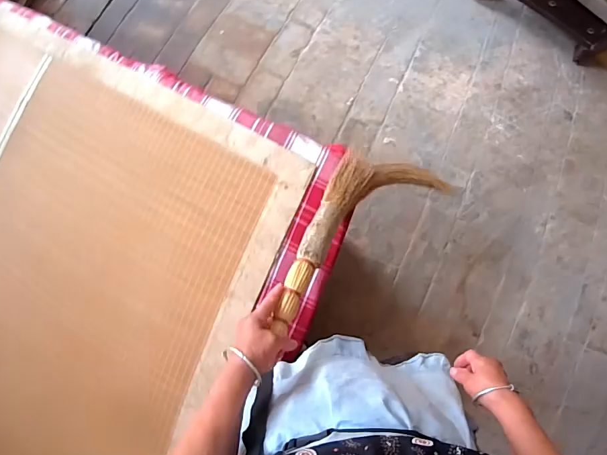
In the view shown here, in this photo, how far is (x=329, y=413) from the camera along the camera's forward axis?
43.3 cm

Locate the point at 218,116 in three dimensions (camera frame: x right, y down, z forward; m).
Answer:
(-0.187, -0.233, 0.856)

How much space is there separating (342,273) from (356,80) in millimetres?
666

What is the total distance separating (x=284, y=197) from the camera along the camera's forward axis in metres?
0.849

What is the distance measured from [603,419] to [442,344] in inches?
34.19

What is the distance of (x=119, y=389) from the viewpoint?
80.8cm

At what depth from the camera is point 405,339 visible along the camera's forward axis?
1.322 meters

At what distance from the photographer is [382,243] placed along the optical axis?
1.344 meters

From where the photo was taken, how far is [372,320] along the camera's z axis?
1.329 m

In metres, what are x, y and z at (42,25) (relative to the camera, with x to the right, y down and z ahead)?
(-0.725, -0.502, 0.843)

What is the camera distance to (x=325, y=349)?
2.142 feet

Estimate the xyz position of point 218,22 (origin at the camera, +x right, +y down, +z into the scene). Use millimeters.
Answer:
(-345, -747, 1392)

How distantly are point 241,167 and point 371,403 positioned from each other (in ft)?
1.853

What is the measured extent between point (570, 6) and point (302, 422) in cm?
163.2

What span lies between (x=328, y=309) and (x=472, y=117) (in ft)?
2.861

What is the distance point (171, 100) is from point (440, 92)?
98.8 cm

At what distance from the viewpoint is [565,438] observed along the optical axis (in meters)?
1.280

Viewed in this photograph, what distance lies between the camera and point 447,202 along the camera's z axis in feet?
4.498
